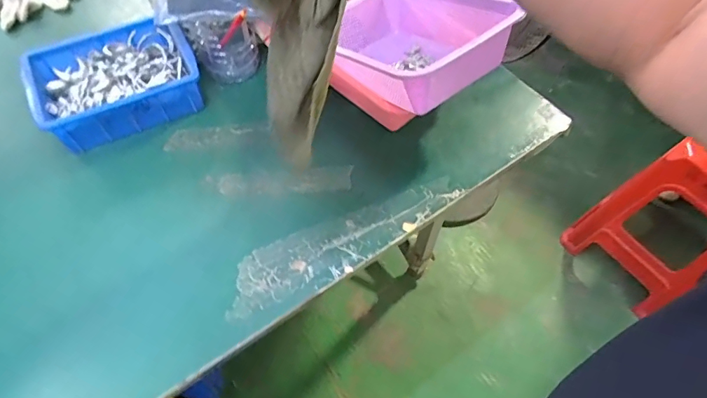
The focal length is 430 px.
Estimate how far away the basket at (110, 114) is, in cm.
70.9
